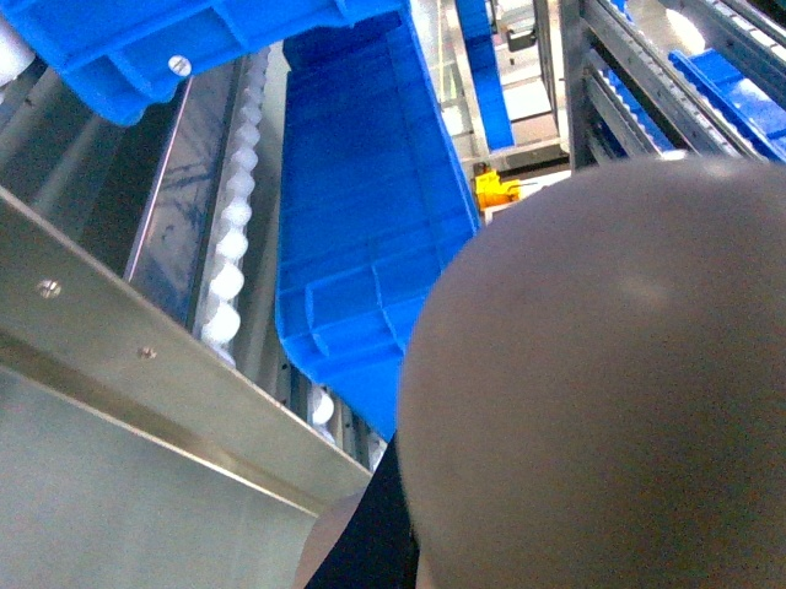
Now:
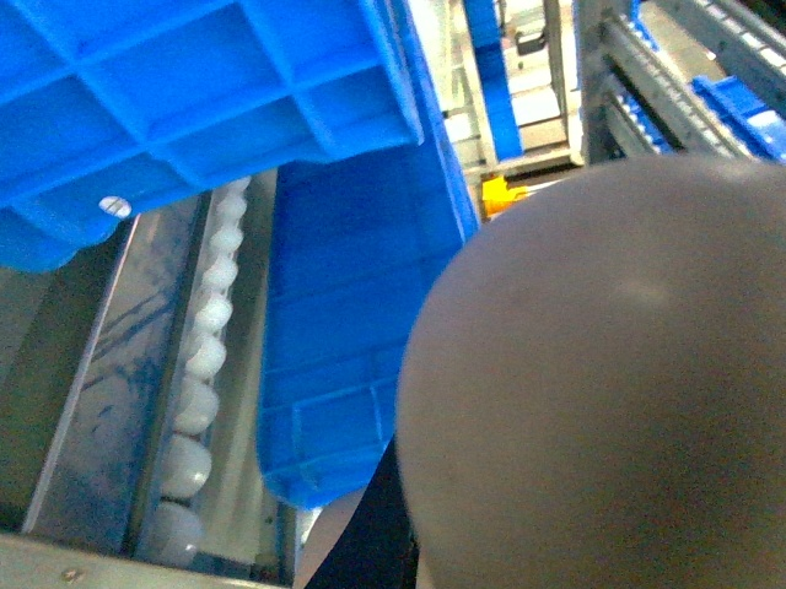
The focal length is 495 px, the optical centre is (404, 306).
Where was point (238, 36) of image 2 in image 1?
out of view
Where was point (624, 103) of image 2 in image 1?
[604, 76]
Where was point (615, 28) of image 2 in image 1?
[594, 1]
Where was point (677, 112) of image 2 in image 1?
[652, 76]
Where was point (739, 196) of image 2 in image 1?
on the gripper
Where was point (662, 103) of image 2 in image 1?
[638, 69]
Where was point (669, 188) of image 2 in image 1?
on the gripper
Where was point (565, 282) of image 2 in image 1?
on the gripper
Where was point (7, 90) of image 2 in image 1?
out of view
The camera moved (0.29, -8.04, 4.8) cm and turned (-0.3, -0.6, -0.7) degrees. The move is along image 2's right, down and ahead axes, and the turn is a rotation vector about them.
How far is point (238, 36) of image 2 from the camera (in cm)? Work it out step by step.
Same point in image 1: out of view, so can't triangulate
Estimated depth ≈ 12.0 cm
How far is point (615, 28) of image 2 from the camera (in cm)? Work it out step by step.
Same point in image 1: (594, 1)
Lens distortion: small
Corrected for the turn = (594, 1) rotated by (0.3, 0.6, 0.7) degrees = (604, -1)
Disparity in y = -1 - 28 = -29 px
Pixels from centre = -1 - 306 = -307 px
Depth = (focal length * move down - pixels from centre * move ahead) / disparity = (495 * (-8.04) - (-307) * 4.8) / (-29) = (-3979.8 - (-1473.6)) / (-29) = -2506.2 / (-29) = 86.4 cm
